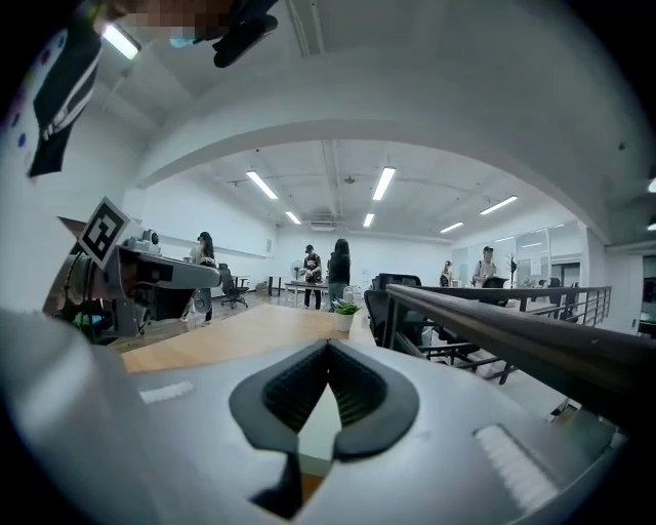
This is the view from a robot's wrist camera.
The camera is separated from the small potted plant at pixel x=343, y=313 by 2.6 feet.
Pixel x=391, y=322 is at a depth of 2.9 feet.
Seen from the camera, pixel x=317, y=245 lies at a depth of 20.1 feet.
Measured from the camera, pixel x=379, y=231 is 18.8 feet away.
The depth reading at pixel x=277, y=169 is 11.1 feet.
